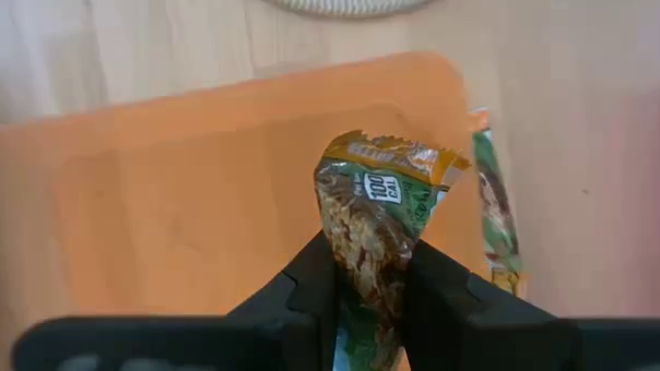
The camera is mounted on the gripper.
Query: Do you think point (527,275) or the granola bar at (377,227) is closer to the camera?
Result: the granola bar at (377,227)
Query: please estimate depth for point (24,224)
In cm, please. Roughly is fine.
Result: 22 centimetres
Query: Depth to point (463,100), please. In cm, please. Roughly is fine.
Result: 21 centimetres
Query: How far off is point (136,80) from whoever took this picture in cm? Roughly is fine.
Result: 21 centimetres
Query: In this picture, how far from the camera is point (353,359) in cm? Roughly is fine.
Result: 9 centimetres
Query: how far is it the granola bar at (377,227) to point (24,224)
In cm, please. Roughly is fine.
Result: 25 centimetres
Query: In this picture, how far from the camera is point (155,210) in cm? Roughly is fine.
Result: 22 centimetres
